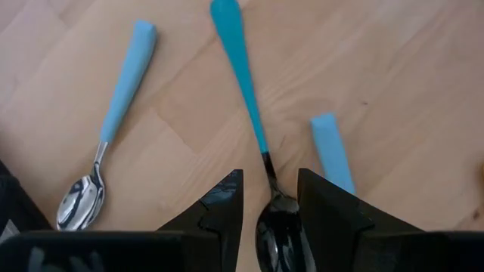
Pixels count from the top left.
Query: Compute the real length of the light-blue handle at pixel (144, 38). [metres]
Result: approximately 0.091 metres
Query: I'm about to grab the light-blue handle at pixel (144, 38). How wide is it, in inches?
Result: approximately 0.6 inches
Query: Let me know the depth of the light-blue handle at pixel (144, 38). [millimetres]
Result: approximately 174 millimetres
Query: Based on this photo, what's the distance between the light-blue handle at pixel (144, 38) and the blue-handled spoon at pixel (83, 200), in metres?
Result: approximately 0.124 metres
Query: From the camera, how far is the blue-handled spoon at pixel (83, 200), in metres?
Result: approximately 0.173 metres
